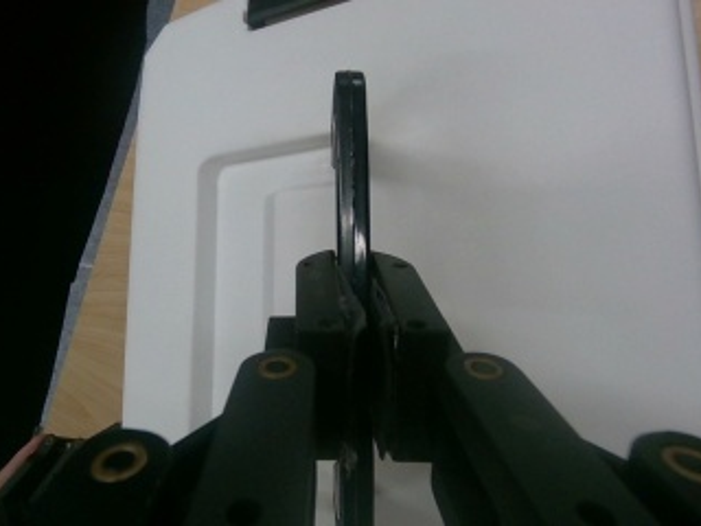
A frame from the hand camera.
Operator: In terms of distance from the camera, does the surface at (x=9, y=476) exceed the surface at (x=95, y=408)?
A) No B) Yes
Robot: A) No
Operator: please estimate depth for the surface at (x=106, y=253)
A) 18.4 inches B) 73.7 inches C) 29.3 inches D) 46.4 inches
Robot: A) 18.4 inches
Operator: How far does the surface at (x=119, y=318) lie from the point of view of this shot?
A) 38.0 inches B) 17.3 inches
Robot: B) 17.3 inches
